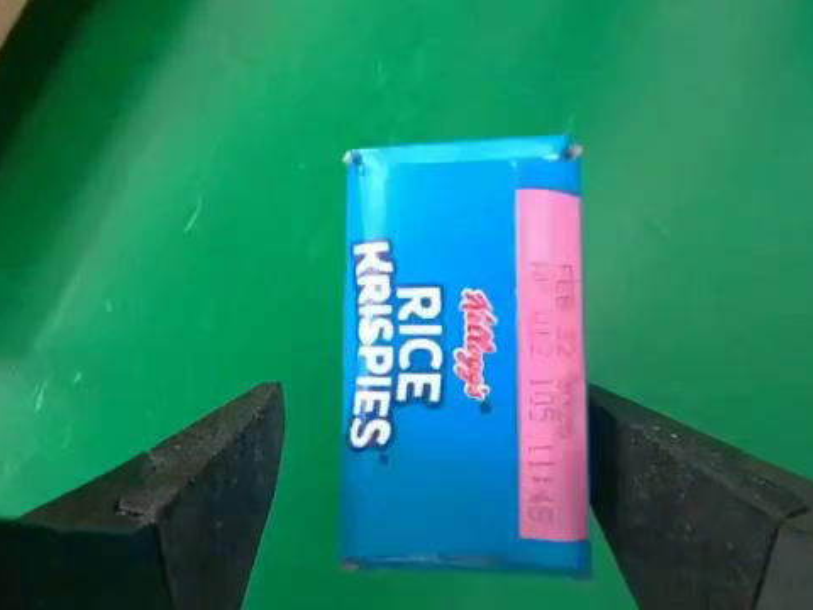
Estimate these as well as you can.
Query: To line the hand up with the blue cereal box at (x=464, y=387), how far left or right, and how far up or down? Use a full sentence.
Result: Pointing the fingers straight at the blue cereal box calls for a shift of 0.4 cm to the right and 1.5 cm up.
